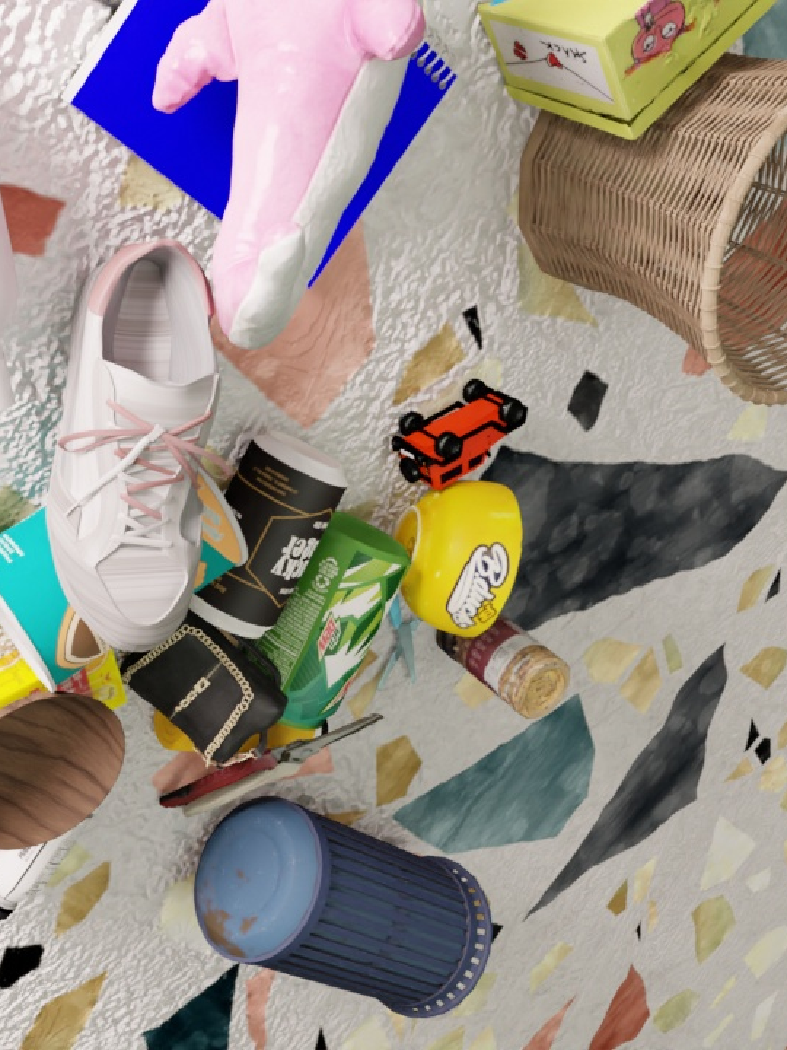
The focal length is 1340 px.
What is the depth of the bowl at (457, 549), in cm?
99.2
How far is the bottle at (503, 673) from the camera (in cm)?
108.5
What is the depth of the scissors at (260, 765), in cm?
98.0
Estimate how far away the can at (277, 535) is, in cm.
90.5
